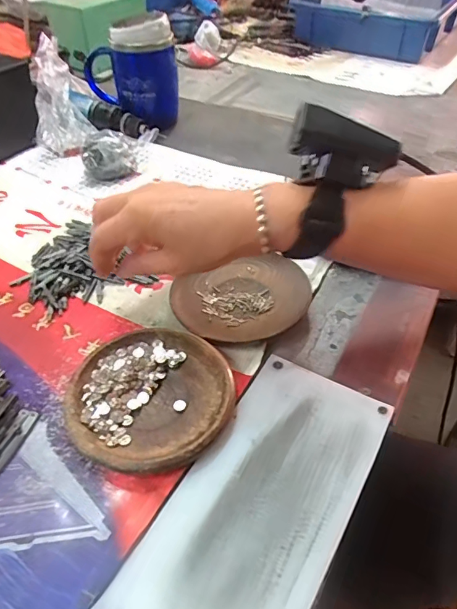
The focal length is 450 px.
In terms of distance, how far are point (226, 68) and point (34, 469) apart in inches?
31.20

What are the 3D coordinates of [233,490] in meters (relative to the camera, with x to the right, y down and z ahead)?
(0.003, 0.110, 0.267)

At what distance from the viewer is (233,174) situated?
0.554 metres

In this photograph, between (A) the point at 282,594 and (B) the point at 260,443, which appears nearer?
(A) the point at 282,594

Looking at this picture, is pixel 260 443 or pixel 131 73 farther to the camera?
pixel 131 73

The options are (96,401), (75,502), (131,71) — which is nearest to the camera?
(75,502)

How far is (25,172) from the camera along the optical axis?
57.2 centimetres

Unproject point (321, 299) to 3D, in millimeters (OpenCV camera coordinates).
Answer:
(81, -5, 396)

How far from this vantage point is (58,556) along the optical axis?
0.825 ft

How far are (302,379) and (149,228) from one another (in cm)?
15.2

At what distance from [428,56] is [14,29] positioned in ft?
2.567

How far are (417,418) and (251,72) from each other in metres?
0.822

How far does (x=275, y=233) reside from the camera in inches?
11.78

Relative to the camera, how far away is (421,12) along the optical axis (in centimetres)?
119.6

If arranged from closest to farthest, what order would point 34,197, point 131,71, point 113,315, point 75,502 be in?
point 75,502 → point 113,315 → point 34,197 → point 131,71

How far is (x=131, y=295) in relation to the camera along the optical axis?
0.405m

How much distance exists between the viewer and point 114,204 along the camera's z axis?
32.8 cm

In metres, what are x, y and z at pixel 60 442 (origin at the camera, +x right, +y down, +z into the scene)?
(-0.112, 0.092, 0.302)

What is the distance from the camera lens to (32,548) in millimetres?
255

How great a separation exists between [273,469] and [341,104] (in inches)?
25.26

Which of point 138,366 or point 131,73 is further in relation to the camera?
point 131,73

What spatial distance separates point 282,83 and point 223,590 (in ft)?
2.554

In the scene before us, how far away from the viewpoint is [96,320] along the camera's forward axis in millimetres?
383
